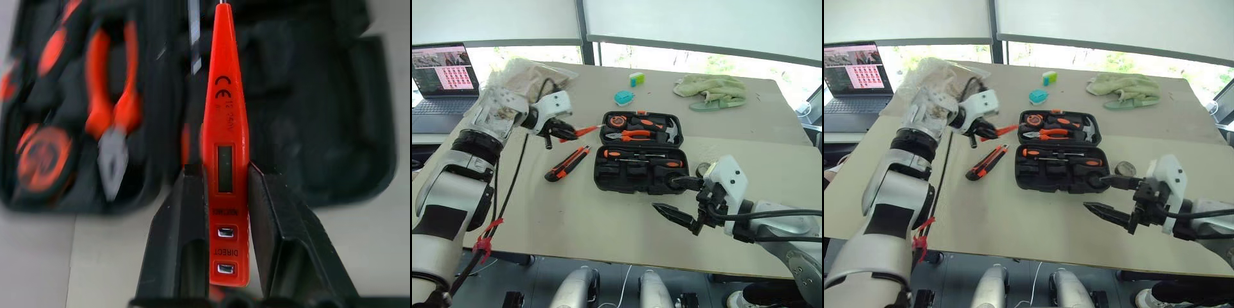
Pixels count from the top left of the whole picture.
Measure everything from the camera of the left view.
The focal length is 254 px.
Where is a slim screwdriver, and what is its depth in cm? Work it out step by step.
Pixel: (223, 147)
Endpoints: (202, 143), (248, 143)
Apparent span = 248 − 202 = 46 px
True span ≈ 1.7 cm
Depth = focal length × true span / apparent span = 254 × 1.7 / 46 = 9.4 cm
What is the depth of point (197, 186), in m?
0.076
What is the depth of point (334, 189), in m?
0.148
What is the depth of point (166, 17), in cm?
18.7
